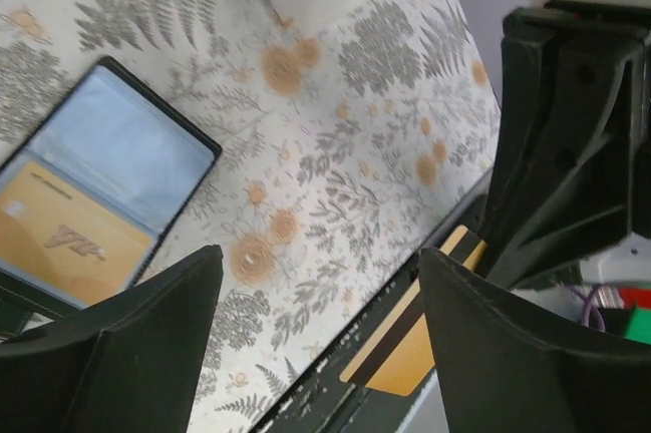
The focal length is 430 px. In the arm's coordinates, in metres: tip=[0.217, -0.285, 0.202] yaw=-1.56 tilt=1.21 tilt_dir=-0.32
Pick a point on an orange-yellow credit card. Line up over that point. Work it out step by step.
Orange-yellow credit card: at (50, 239)
Going straight down, the gripper lands at: (139, 268)
Gap right in the image ≈ -0.056 m
Gap up in the image ≈ 0.015 m
Image right, in the arm's axes = (cos(yaw), sin(yaw)) = (cos(-1.56), sin(-1.56)) = (0.011, -1.000)
Image up, in the arm's axes = (-sin(yaw), cos(yaw)) = (1.000, 0.011)
Move = gap right * image right + gap up * image up = -0.056 * (0.011, -1.000) + 0.015 * (1.000, 0.011) = (0.014, 0.056) m
Target = tip + move = (0.217, -0.285) + (0.014, 0.056) = (0.231, -0.229) m
Distance to move = sqrt(0.014^2 + 0.056^2) = 0.058 m
Already lined up (within 0.02 m)? 0.058 >= 0.02, so no
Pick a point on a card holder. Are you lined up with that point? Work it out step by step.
Card holder: at (115, 142)
Going straight down, the gripper lands at: (139, 268)
Gap right in the image ≈ -0.027 m
Gap up in the image ≈ 0.080 m
Image right, in the arm's axes = (cos(yaw), sin(yaw)) = (cos(-1.56), sin(-1.56)) = (0.011, -1.000)
Image up, in the arm's axes = (-sin(yaw), cos(yaw)) = (1.000, 0.011)
Move = gap right * image right + gap up * image up = -0.027 * (0.011, -1.000) + 0.080 * (1.000, 0.011) = (0.080, 0.028) m
Target = tip + move = (0.217, -0.285) + (0.080, 0.028) = (0.297, -0.257) m
Distance to move = sqrt(0.080^2 + 0.028^2) = 0.085 m
Lined up (within 0.02 m)? 0.085 >= 0.02, so no
